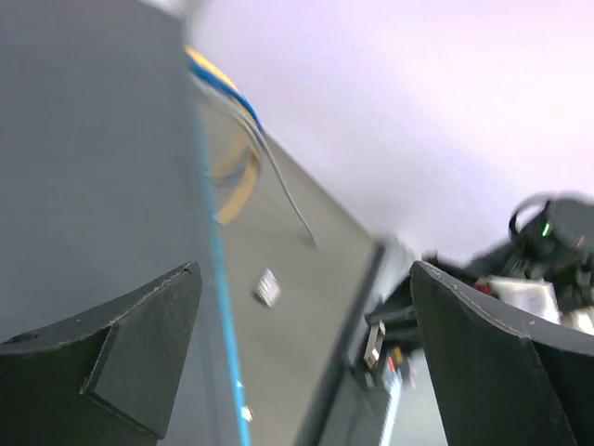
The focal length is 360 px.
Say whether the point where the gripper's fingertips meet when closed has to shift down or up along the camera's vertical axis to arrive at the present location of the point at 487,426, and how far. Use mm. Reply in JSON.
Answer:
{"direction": "down", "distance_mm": 30}

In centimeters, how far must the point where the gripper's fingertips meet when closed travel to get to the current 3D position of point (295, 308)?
54.0

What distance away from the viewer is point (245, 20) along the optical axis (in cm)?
78.6

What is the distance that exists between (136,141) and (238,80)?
659mm

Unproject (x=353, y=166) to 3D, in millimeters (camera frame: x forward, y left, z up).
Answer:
(881, -124, 137)

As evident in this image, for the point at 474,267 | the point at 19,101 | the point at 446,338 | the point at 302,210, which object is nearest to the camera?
the point at 446,338

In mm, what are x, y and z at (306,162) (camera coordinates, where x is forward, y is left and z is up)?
(927, -13, 156)

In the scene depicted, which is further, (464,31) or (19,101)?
(464,31)

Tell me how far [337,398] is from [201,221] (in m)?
0.485

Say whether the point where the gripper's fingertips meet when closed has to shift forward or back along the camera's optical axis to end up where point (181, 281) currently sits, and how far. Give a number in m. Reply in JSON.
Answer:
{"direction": "back", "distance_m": 0.022}

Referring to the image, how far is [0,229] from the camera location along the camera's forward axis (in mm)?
190

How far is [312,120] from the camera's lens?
0.855m

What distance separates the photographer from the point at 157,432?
0.107m

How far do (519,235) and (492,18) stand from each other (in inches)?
17.78

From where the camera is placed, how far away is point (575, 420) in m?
0.061

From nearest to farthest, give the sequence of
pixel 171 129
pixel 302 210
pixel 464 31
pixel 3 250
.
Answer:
pixel 3 250 < pixel 171 129 < pixel 464 31 < pixel 302 210

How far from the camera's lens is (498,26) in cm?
61.6

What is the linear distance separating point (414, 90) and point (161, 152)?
0.596m

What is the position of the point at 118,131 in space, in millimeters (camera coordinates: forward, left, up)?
(272, 139, 69)

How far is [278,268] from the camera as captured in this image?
2.282 feet

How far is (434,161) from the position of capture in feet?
2.603

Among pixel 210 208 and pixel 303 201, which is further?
pixel 303 201

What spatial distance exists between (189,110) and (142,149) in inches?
3.03

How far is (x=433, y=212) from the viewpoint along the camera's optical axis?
0.866m

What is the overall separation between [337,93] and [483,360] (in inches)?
30.61

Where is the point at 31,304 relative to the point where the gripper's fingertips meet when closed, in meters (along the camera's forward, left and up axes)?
(0.033, 0.138, -0.022)

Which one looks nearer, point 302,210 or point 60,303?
point 60,303
